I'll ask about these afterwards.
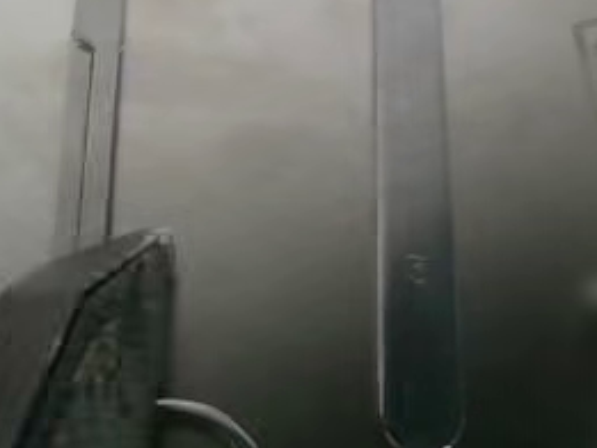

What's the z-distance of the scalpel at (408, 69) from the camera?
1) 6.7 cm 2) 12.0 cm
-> 2
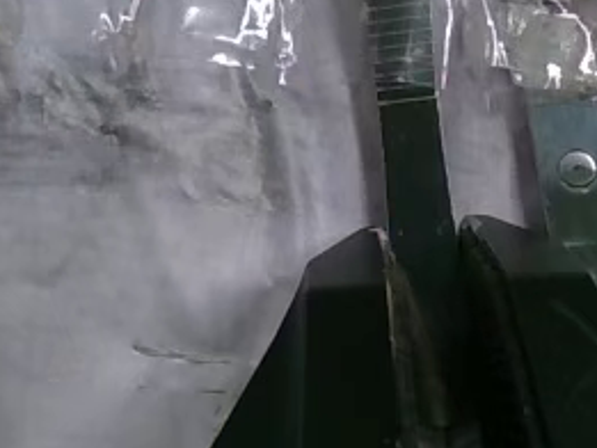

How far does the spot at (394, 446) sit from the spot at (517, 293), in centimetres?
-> 2.0 cm
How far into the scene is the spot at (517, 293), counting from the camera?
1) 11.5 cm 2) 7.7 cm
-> 2
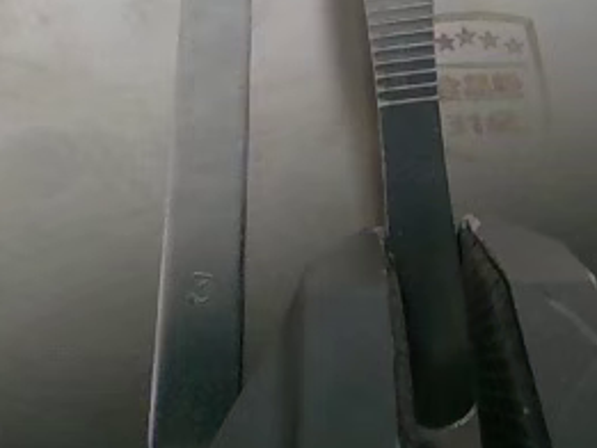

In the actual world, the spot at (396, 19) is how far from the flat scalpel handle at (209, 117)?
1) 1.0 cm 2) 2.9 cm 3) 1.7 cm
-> 2
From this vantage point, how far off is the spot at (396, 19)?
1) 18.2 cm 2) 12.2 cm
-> 2
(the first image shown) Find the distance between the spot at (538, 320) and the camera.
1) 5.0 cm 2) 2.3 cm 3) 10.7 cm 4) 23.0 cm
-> 3
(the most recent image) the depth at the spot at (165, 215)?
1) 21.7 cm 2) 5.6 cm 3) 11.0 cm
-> 3
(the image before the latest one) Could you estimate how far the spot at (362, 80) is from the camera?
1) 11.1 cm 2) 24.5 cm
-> 1
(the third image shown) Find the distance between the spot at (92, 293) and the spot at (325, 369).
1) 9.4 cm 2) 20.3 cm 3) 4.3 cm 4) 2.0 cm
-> 3
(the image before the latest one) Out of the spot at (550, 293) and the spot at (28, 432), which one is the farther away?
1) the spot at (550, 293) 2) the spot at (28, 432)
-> 2
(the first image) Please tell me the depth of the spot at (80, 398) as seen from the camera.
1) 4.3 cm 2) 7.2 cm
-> 2
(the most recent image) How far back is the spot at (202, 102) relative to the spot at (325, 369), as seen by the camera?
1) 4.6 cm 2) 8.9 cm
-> 1
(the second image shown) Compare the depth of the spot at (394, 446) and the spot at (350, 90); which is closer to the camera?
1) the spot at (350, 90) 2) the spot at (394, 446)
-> 2
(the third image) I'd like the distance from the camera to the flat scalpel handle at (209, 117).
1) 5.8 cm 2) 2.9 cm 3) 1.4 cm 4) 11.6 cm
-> 4
